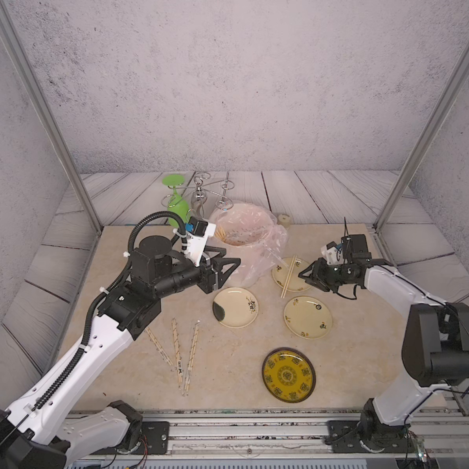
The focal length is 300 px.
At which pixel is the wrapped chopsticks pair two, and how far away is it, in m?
(180, 385), 0.831 m
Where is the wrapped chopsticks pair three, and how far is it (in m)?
(185, 388), 0.825 m
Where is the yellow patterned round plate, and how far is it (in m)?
(289, 375), 0.848 m
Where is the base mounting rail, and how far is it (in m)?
(316, 432), 0.760 m
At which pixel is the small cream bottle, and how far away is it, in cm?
(285, 219), 111.1 cm
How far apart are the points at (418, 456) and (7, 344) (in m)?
1.049
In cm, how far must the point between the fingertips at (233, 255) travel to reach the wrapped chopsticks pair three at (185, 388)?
42.9
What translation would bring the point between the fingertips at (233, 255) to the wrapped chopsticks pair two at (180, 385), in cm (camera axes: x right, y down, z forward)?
-14.1, 36.6, 17.2
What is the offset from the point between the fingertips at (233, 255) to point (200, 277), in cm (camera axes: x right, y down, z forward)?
-6.8, 4.2, -6.5
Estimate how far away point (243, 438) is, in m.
0.757
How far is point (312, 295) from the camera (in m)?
0.999
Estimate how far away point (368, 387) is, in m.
0.831
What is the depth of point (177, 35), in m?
0.770
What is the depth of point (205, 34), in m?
0.769
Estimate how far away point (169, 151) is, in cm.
102.6
